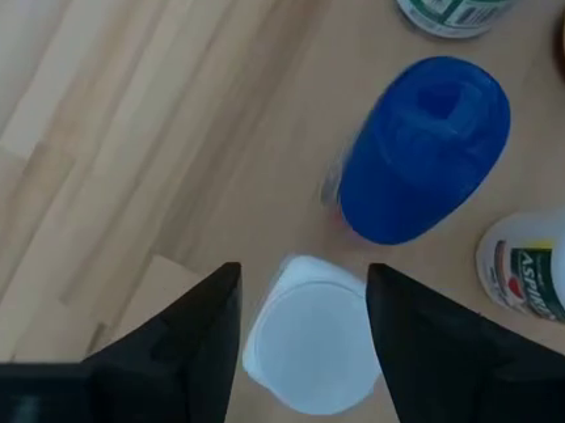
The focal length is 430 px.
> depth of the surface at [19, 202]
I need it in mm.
251 millimeters
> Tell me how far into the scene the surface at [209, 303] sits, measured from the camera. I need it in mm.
81 millimeters
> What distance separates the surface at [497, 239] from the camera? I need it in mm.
207 millimeters
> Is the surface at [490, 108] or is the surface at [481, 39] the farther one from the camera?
The surface at [481, 39]
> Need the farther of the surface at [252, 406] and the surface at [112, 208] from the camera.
The surface at [112, 208]
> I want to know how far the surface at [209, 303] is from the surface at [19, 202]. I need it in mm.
225 millimeters
